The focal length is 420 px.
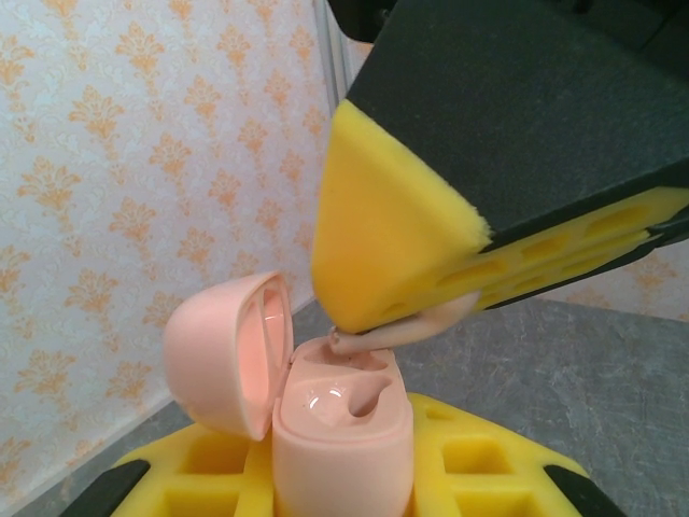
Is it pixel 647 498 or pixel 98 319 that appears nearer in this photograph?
pixel 647 498

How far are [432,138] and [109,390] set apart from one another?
0.559 metres

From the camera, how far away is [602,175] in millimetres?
52

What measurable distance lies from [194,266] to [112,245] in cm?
11.5

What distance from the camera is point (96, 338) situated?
48.9 centimetres

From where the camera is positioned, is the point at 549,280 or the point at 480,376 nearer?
the point at 549,280

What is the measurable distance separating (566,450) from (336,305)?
401 millimetres

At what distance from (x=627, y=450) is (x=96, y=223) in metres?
0.580

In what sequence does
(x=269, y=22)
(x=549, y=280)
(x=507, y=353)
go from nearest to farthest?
(x=549, y=280)
(x=507, y=353)
(x=269, y=22)

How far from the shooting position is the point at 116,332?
0.508 meters

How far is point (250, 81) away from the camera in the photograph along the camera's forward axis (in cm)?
62.3

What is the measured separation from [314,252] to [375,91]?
30 mm

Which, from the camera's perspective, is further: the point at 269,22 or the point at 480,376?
the point at 269,22

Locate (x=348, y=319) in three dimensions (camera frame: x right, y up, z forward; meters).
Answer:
(0.002, -0.011, 0.078)

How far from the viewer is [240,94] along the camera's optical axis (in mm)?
612

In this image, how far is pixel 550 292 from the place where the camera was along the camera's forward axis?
0.678 m

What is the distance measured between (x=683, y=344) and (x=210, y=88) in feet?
2.197

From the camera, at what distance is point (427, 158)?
0.200ft

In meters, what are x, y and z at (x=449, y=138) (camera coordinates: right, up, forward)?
(0.016, 0.017, 0.061)

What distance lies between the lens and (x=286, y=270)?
72.8 cm

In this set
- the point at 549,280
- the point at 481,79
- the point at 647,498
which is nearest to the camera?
the point at 481,79

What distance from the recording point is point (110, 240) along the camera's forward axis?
0.491m

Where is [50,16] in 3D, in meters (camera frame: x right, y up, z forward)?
(-0.290, 0.243, 0.421)
